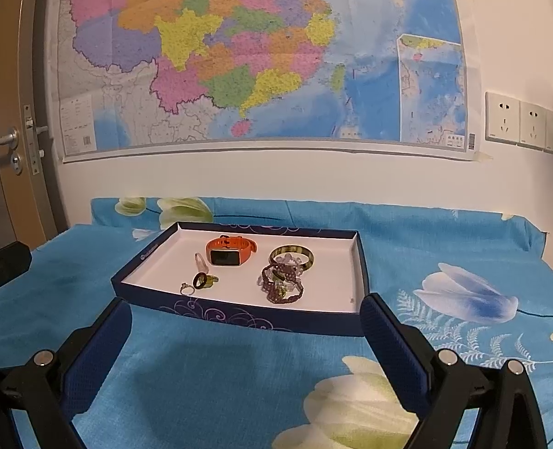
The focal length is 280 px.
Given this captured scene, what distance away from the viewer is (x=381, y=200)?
0.477 m

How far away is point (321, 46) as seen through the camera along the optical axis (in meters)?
0.392

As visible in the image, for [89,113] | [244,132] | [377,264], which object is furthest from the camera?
[89,113]

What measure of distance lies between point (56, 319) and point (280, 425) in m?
0.286

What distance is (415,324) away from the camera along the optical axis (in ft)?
0.876

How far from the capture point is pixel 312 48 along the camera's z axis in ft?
1.299

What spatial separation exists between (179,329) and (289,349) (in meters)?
0.116

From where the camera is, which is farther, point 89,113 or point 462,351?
point 89,113

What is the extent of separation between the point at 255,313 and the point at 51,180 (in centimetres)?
69.6

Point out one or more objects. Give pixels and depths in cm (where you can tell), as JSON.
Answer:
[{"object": "purple bead bracelet", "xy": [280, 283]}, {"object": "table cloth", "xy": [219, 385], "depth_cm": 20.9}, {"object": "orange smartwatch", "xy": [230, 250], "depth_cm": 37.6}, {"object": "small silver ring", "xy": [187, 289]}, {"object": "pale pendant", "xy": [200, 261], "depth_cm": 39.3}, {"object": "dark blue box tray", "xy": [242, 316], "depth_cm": 27.2}]

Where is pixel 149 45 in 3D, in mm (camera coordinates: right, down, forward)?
(-241, -356, 432)

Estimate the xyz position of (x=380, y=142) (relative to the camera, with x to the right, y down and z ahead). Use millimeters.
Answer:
(180, -137, 441)

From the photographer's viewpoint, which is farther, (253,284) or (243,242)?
(243,242)

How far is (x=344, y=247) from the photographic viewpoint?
42.0 centimetres

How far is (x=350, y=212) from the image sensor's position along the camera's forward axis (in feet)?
1.563

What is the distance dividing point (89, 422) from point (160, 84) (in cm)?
54.2

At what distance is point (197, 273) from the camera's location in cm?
36.6

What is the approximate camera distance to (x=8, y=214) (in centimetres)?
49.9
